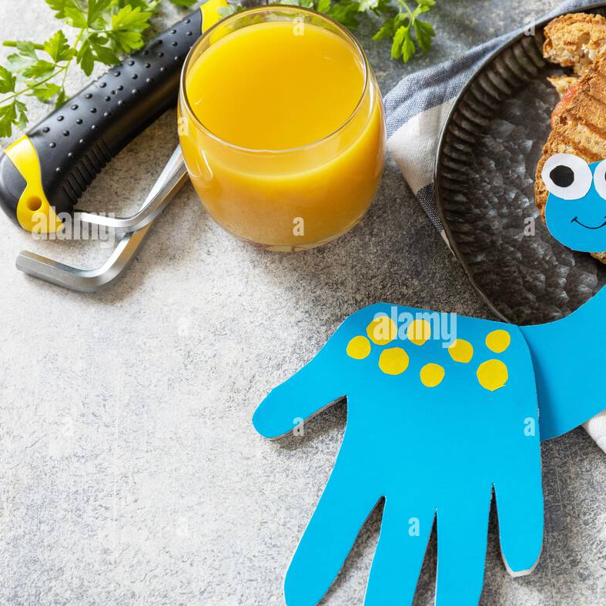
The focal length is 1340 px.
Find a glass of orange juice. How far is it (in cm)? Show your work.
Location: (281, 128)
Endpoints: (259, 8), (305, 248)
Apparent span = sqrt((305 - 259)^2 + (248 - 8)^2) = 244 px
Real span: about 10.3 cm
Depth = focal length * real span / apparent span = 1340 * 10.3 / 244 = 56.6 cm
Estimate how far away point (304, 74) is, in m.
0.56
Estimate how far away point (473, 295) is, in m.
0.61
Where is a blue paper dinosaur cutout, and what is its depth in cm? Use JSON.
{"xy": [481, 402], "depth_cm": 58.0}
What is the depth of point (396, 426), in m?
0.58
